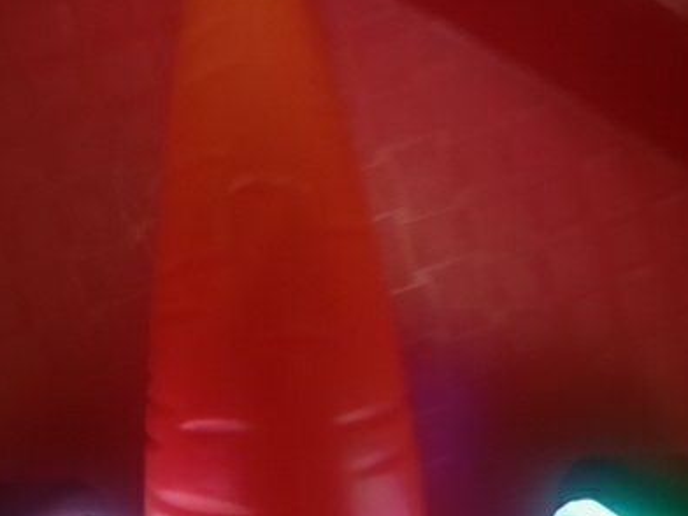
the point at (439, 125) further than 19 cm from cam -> no
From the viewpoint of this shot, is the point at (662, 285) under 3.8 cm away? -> no
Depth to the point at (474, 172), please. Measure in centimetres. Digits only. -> 9.0
